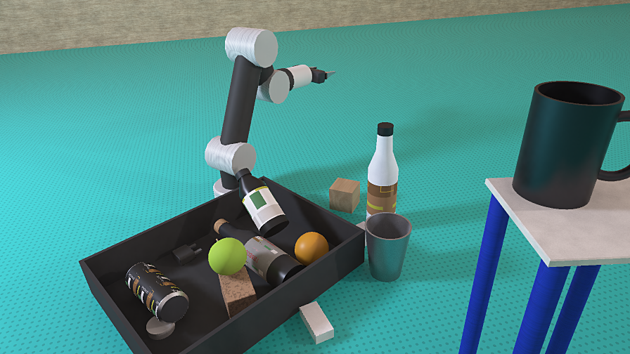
the block at x=316, y=322 camera depth (centimeters):
64
straight-line distance the block at x=316, y=322 to the plug at x=185, y=254 (centimeters):
30
distance camera to the plug at x=185, y=254 (centimeters):
79
sensor-to-bottle at x=261, y=204 distance (centimeters):
76
